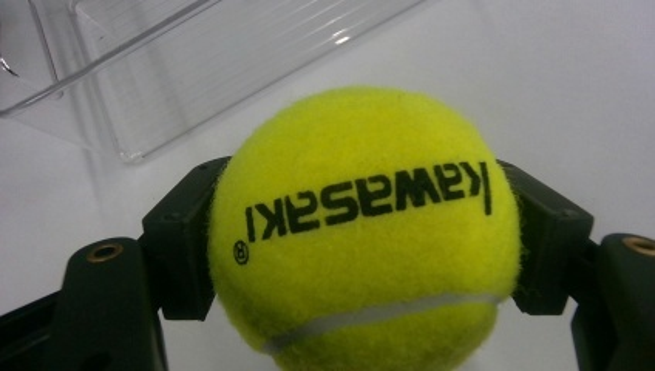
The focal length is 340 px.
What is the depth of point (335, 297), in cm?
5.8
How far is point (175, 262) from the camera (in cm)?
7.2
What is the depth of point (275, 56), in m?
0.214
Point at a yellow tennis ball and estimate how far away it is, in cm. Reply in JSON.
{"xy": [365, 243], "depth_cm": 5.8}
